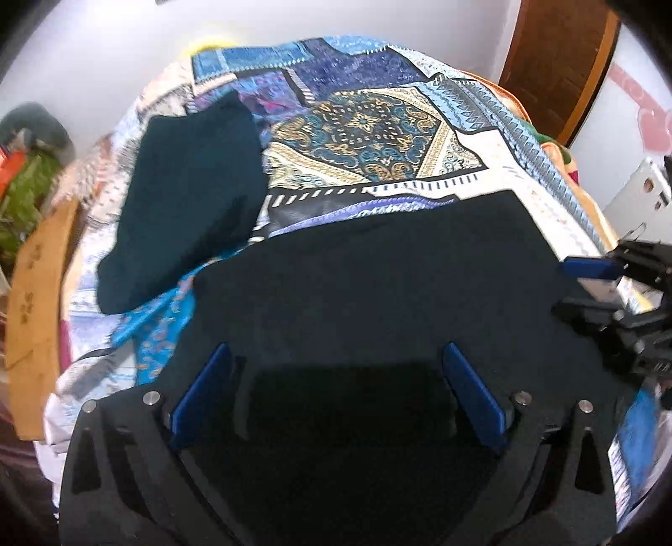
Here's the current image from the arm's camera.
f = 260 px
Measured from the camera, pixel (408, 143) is 24.9 cm away.
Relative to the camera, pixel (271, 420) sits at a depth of 9.4 cm.
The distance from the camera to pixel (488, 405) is 6.2 cm.
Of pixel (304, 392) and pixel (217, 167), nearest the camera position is pixel (304, 392).
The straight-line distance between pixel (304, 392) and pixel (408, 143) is 25.7 cm.
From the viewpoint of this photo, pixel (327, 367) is 10.7 cm away.
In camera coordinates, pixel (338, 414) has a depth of 9.4 cm.
